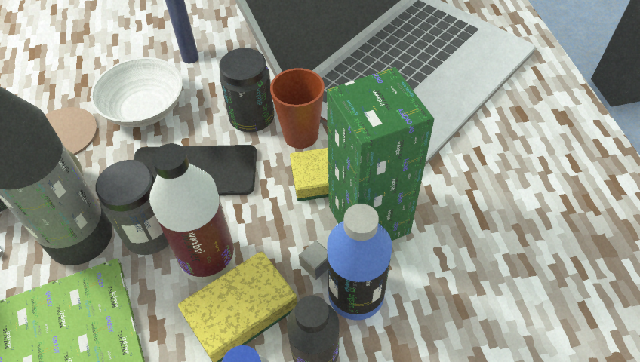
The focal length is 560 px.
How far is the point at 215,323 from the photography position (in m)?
0.56

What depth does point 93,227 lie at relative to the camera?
24.23 inches

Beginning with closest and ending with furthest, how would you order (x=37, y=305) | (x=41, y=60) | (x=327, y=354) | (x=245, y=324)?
1. (x=327, y=354)
2. (x=245, y=324)
3. (x=37, y=305)
4. (x=41, y=60)

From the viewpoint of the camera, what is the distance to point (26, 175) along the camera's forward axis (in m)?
0.51

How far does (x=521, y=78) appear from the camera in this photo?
0.80 m

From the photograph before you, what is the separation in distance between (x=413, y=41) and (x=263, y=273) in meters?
0.43

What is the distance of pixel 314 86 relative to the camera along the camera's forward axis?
698 mm

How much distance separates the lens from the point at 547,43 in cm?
83.9

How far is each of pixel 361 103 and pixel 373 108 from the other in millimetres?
12

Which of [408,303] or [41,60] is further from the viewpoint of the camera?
[41,60]

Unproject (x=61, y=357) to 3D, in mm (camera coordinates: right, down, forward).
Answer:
(-260, 178, 564)

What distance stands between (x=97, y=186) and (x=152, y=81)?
267 mm

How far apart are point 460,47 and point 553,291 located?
0.38 meters

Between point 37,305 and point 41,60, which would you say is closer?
point 37,305

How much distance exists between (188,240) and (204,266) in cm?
5.7

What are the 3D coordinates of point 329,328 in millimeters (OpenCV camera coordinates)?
(8, 132, 503)

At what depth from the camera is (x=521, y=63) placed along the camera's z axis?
800 mm

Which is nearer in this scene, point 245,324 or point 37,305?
point 245,324

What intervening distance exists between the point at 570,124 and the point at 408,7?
1.010ft

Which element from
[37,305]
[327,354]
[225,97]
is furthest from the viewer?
[225,97]

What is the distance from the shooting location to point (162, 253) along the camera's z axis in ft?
2.12

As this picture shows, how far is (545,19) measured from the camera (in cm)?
217.4

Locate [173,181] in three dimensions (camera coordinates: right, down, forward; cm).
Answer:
(-13.0, 0.0, 49.8)
